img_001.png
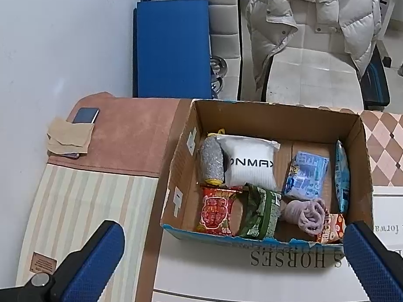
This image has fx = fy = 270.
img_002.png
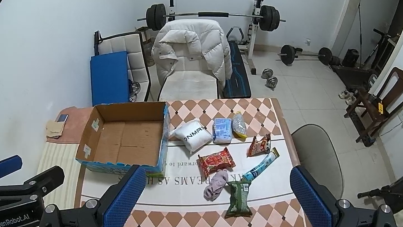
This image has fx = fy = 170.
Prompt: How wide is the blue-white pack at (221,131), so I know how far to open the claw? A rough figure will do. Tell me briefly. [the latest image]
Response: Just about 7 centimetres.

